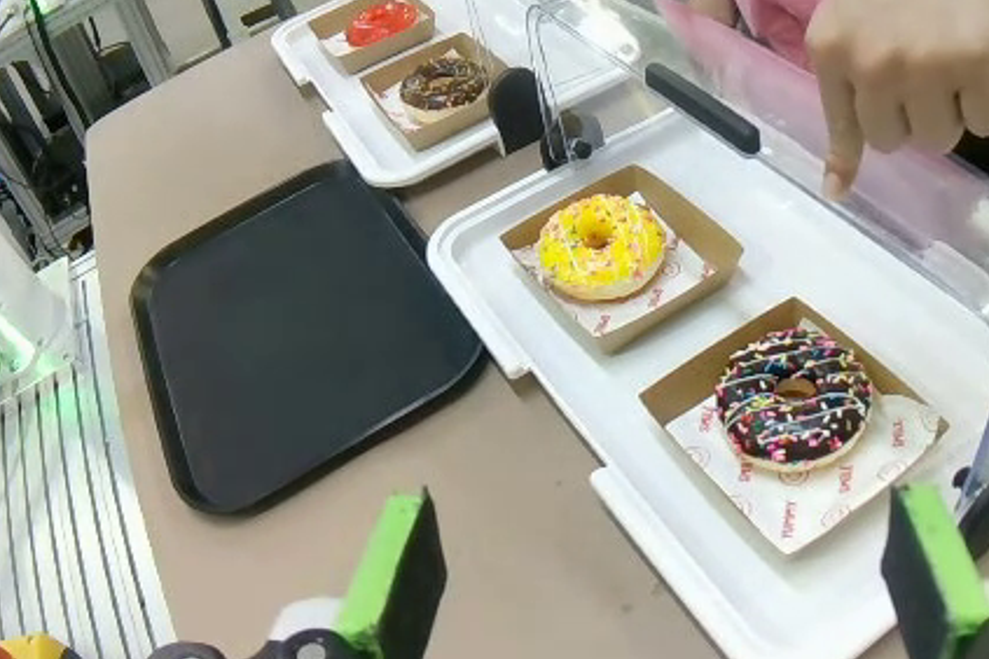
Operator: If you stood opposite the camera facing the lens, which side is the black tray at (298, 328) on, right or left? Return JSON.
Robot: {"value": "right"}
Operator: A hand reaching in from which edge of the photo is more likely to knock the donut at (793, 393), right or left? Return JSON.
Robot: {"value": "right"}
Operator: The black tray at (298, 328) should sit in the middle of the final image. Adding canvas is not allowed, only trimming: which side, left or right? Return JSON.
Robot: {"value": "right"}
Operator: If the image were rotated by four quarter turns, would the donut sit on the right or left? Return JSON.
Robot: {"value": "right"}
